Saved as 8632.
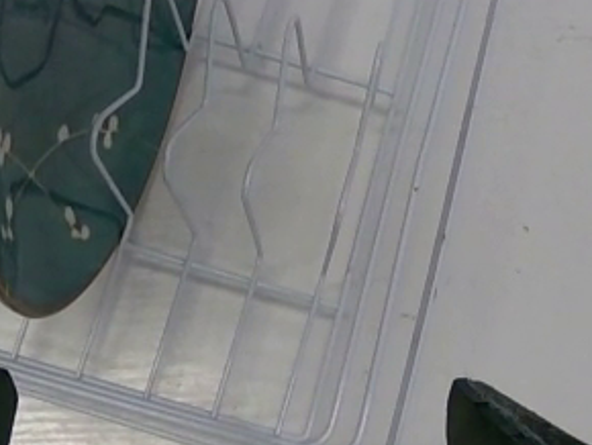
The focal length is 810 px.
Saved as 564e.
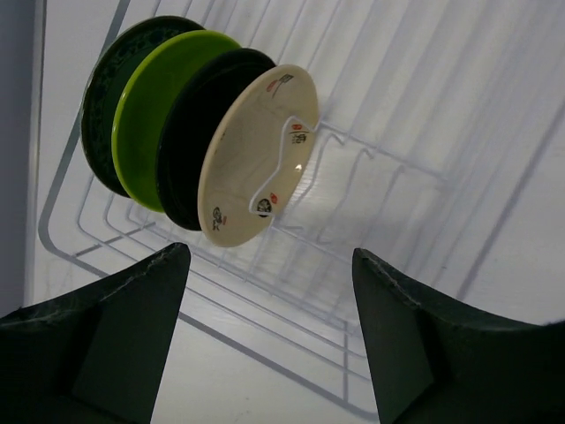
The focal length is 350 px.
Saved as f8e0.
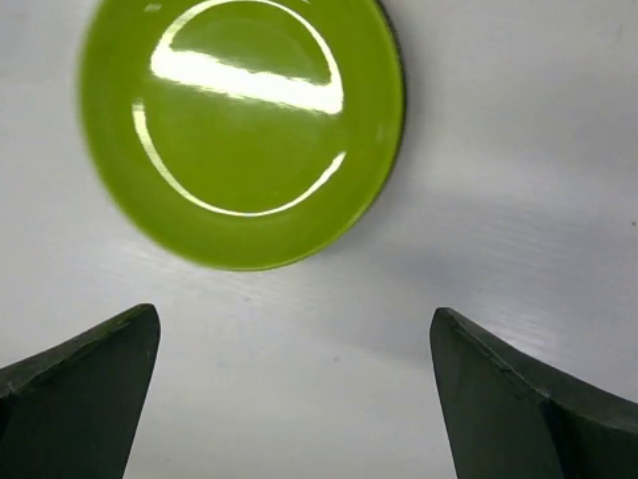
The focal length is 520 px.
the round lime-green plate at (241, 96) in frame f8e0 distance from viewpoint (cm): 25.6
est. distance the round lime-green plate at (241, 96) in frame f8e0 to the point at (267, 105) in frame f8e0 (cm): 1.4
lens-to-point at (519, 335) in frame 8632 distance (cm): 39.4
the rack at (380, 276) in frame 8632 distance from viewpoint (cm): 39.3
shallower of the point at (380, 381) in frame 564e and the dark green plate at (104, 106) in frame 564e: point at (380, 381) in frame 564e
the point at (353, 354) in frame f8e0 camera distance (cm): 28.6
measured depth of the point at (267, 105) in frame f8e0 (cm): 25.5
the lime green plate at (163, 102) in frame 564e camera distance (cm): 24.2
